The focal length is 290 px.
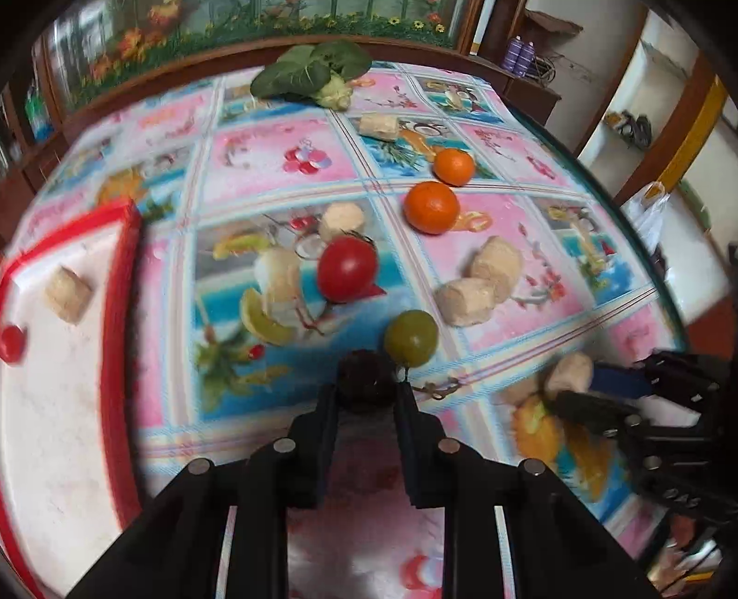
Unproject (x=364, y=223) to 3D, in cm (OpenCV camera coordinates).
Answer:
(-0.3, -4.5, 16.4)

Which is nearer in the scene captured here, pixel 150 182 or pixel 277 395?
pixel 277 395

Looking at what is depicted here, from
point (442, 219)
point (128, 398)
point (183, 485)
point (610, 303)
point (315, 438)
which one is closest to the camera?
point (183, 485)

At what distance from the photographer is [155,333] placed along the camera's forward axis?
0.125 metres

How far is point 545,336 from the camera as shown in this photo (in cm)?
15.8

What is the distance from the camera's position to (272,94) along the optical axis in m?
0.274

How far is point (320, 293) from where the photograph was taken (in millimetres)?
140

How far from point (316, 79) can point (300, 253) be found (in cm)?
22.7

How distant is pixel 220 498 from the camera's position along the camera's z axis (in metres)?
0.056

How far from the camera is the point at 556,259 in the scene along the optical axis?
0.197m

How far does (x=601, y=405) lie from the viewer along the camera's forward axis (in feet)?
0.319

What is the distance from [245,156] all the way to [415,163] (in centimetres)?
14.8

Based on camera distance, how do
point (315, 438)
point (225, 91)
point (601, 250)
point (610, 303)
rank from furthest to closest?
1. point (225, 91)
2. point (601, 250)
3. point (610, 303)
4. point (315, 438)

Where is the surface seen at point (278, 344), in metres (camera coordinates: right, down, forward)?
(-0.044, 0.022, 0.133)

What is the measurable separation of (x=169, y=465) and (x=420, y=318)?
0.142 meters

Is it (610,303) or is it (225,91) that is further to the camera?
(225,91)

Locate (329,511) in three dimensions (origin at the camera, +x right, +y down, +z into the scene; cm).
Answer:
(-1.7, 9.1, 9.7)

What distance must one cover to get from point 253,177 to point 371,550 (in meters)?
0.248

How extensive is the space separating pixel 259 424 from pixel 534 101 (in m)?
1.626

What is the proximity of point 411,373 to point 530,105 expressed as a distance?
1554mm

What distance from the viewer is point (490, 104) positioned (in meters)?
0.371

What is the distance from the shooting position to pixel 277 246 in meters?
0.162

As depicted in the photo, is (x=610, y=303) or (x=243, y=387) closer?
(x=243, y=387)
